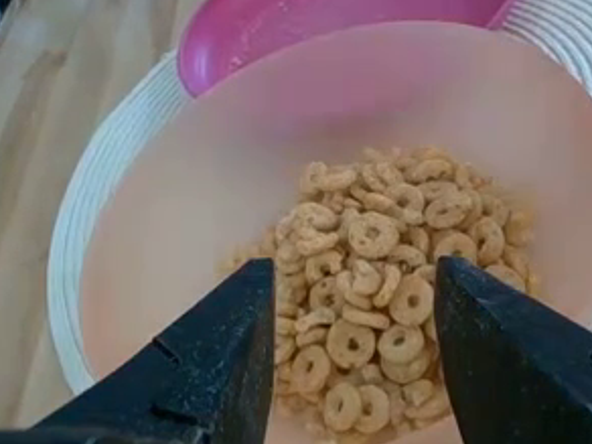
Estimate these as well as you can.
In this image, point (x=321, y=165) is behind point (x=515, y=268) by roughly 4.9 cm.
From the lens, point (x=155, y=305) is about 24.1 cm away.
The z-distance from the camera to point (x=69, y=3) is 56.2 cm.
Looking through the camera, point (x=242, y=94) is about 26.6 cm away.
From the lens, point (x=274, y=33) is about 40.0 cm away.
Point (x=260, y=406) has a depth from the camera of 8.9 cm.
